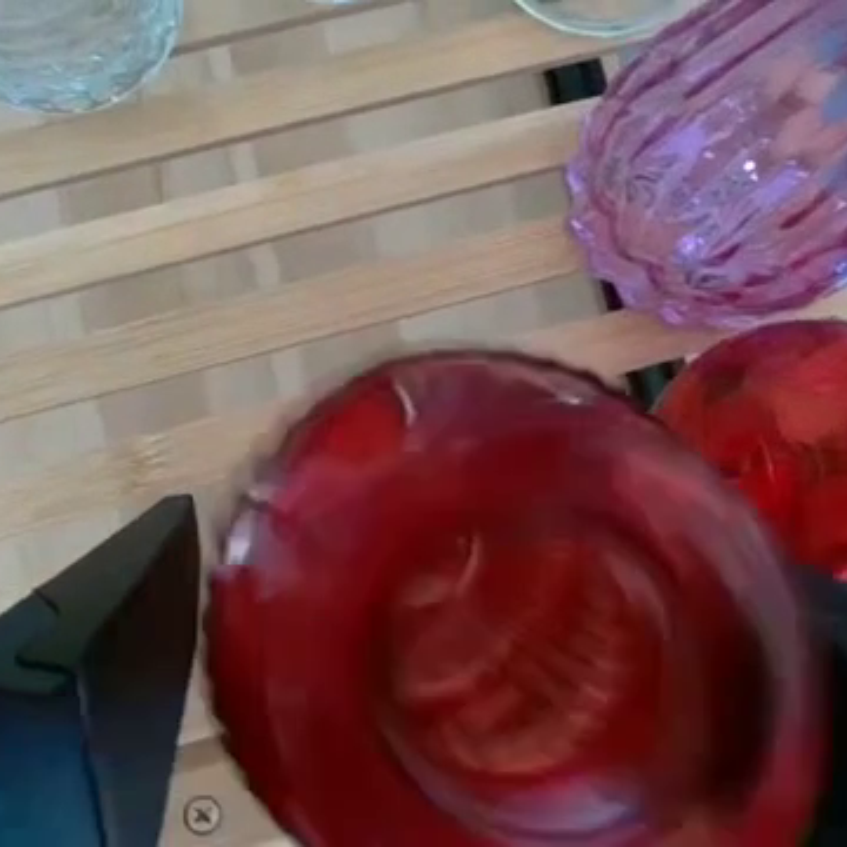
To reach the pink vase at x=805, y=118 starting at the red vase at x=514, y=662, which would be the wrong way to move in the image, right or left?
Left
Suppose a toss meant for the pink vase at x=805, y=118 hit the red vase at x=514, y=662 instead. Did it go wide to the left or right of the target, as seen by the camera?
Left
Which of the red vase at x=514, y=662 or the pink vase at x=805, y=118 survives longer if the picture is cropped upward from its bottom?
The pink vase
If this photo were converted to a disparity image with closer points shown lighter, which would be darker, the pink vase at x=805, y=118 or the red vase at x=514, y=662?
The pink vase
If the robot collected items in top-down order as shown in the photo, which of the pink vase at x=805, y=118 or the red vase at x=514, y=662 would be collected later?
The red vase
